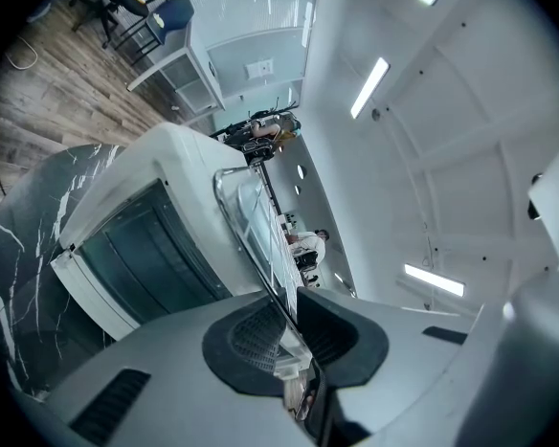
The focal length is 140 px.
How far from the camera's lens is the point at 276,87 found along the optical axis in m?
2.35

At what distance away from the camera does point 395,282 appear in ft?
10.43

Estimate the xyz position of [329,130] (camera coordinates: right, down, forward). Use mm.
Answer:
(1247, -2349, 3118)

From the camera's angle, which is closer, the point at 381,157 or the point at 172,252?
the point at 172,252

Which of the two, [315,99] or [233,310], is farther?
[315,99]

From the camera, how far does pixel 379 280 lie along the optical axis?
3.21 meters

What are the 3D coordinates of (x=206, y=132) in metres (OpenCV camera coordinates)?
(-1.550, -1.878, 2.540)

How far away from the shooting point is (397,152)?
2.15m

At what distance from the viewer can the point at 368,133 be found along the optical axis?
8.465 feet

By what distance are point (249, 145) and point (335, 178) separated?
2337 mm

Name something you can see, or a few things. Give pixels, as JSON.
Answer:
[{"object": "oven door", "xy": [142, 254]}]

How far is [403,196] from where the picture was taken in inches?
95.70

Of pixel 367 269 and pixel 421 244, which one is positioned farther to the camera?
pixel 367 269

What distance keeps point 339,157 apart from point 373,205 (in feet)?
4.78

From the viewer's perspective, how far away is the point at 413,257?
254.2 cm

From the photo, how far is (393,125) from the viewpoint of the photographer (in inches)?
80.01

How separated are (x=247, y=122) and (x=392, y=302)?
549.0 cm

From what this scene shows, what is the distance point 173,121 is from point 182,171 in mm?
2425
